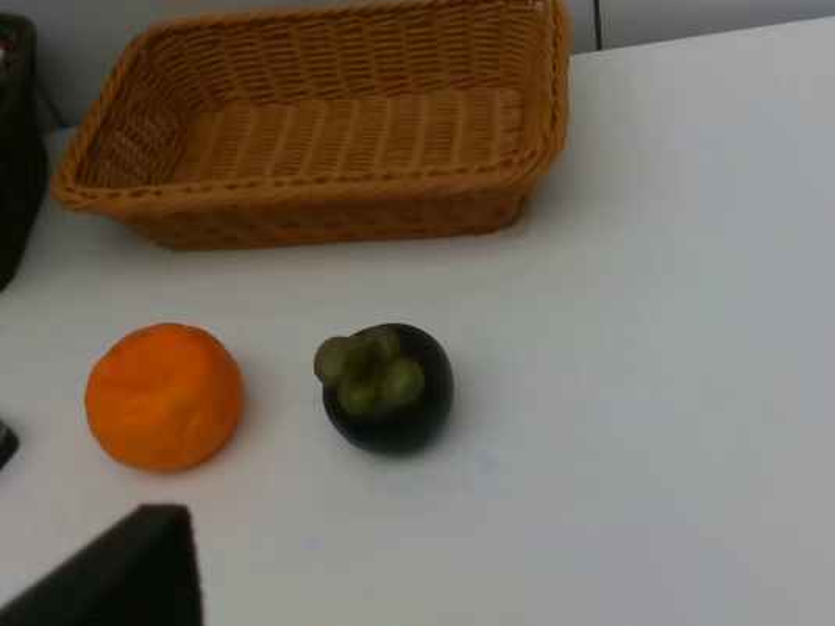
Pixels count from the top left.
| fingers to the mangosteen at (386, 386) forward along the tool axis | 27.6 centimeters |
| the mangosteen at (386, 386) L/R of the fingertips | left |
